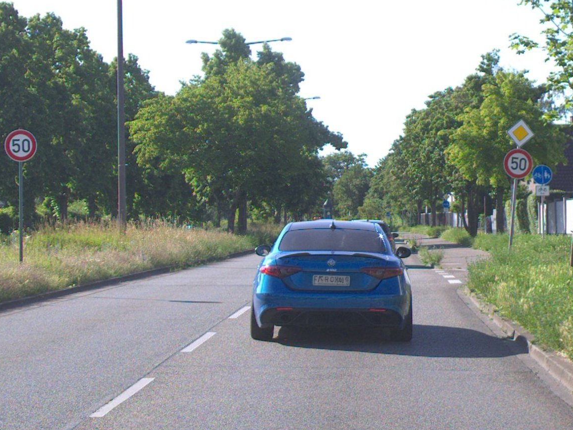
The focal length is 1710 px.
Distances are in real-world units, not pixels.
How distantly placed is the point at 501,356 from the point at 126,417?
6854 millimetres

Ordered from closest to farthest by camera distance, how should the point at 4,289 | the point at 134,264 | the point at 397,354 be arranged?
1. the point at 397,354
2. the point at 4,289
3. the point at 134,264

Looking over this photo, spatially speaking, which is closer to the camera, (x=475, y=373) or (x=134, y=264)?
(x=475, y=373)

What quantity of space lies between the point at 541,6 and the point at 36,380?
12868 millimetres

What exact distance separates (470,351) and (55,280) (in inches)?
520

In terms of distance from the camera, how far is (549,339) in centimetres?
1902

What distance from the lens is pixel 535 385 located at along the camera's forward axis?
15.4m

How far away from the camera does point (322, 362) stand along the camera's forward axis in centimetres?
1749

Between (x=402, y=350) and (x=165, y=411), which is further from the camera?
(x=402, y=350)

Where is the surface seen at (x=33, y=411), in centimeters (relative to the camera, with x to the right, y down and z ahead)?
(-192, 148, 1301)

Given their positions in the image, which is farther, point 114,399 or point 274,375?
point 274,375

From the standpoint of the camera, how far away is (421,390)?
48.7 feet

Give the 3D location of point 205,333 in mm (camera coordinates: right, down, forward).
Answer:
(-995, 1455, 21102)

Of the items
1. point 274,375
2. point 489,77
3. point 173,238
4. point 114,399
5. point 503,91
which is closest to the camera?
point 114,399

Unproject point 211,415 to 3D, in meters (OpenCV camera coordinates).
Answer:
(-0.56, 1.49, 12.76)

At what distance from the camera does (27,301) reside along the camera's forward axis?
27.5 meters

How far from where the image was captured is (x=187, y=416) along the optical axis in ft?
41.7

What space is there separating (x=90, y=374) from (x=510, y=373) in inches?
159

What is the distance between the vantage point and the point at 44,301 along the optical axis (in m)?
28.5

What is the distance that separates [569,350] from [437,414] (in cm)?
466

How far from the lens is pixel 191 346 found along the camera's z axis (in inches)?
756

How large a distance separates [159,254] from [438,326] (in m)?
21.6

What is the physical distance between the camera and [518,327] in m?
22.5
